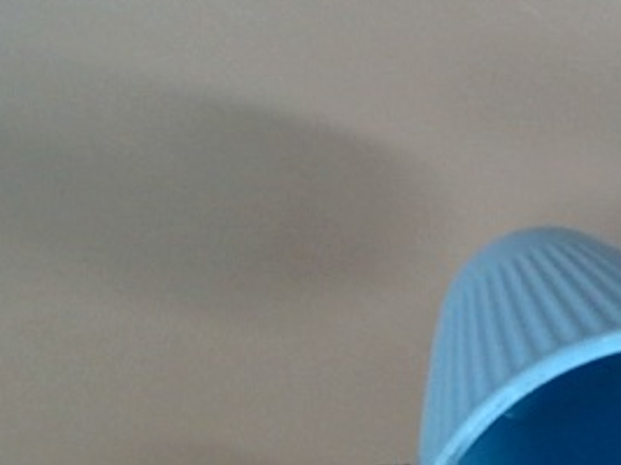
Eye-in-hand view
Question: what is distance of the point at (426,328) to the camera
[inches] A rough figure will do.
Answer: 14

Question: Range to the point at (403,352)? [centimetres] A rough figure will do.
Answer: 35

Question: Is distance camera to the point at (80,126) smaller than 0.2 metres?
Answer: no

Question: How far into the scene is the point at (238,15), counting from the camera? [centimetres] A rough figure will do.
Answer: 32

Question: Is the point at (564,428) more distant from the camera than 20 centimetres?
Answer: yes

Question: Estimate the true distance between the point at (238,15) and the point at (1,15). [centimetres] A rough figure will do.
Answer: 8

